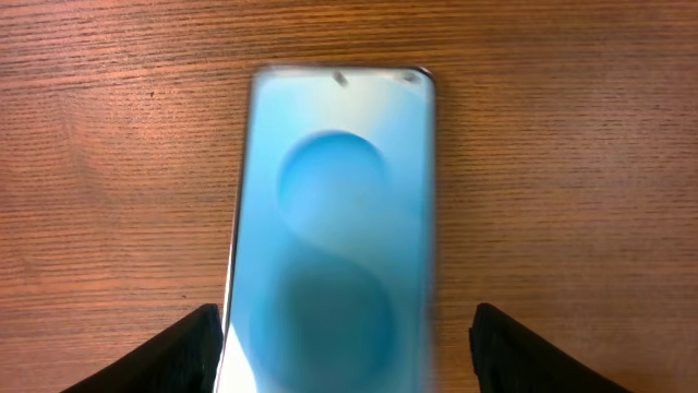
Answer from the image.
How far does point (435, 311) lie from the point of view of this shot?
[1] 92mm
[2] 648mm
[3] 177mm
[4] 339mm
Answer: [3]
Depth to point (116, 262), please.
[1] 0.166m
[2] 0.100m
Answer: [1]
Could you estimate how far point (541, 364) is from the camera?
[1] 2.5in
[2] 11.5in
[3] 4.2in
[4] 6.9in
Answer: [1]
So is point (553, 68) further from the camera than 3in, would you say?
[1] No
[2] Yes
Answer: [2]
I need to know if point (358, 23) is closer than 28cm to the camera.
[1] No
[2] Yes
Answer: [2]
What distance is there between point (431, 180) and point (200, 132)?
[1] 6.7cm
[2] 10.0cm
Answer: [2]
